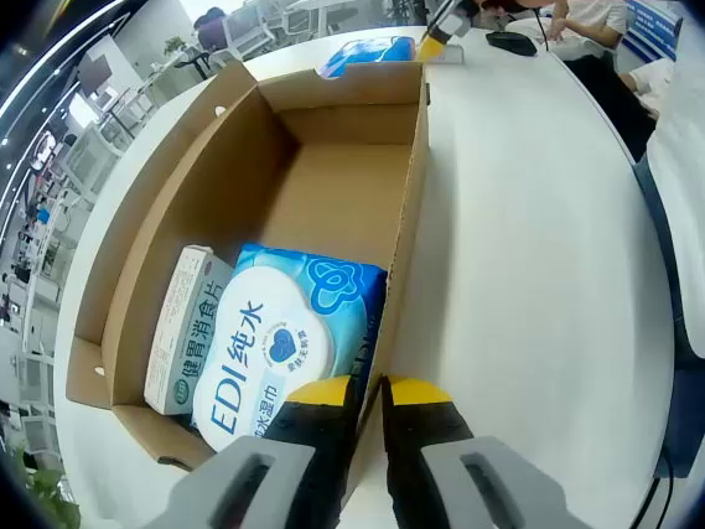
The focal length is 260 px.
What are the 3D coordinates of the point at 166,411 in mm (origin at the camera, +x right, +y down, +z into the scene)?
(-122, 95, 117)

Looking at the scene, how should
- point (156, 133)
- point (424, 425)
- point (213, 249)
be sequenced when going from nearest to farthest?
point (424, 425), point (213, 249), point (156, 133)

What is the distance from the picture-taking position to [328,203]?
8.65 inches

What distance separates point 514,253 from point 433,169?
0.334 ft

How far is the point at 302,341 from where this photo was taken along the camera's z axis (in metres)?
0.116

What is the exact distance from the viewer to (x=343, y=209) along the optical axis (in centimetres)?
21.3

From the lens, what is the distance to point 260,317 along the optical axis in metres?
0.126

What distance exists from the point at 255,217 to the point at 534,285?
238mm

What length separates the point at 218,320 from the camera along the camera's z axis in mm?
133

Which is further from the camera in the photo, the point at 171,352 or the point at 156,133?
the point at 156,133

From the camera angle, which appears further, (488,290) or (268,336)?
(488,290)

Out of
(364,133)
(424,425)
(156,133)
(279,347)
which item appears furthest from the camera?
(156,133)

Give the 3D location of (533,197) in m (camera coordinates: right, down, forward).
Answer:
(0.153, -0.057, 0.179)

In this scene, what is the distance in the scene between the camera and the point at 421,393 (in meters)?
0.087

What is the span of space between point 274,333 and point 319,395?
0.044m

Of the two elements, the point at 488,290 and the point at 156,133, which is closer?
the point at 488,290

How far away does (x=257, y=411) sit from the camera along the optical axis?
4.21 inches

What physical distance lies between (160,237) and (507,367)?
0.806ft

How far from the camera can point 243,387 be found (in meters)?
0.113

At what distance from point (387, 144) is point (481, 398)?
22.7 cm

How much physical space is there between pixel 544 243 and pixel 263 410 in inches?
8.58

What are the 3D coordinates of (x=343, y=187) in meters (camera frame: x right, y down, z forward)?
(-0.008, -0.067, 0.223)

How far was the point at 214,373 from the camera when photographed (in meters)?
0.119
